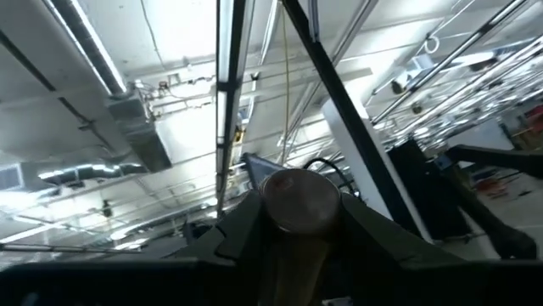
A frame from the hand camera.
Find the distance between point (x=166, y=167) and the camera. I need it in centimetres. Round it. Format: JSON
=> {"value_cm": 416}
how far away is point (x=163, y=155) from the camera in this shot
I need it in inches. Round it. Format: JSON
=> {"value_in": 148}
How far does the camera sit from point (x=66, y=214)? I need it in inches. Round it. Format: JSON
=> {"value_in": 178}
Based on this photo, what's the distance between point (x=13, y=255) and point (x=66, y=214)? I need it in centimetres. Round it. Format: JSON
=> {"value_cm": 91}
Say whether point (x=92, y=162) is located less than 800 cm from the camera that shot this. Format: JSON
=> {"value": true}
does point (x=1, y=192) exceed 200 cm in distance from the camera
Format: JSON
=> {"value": true}
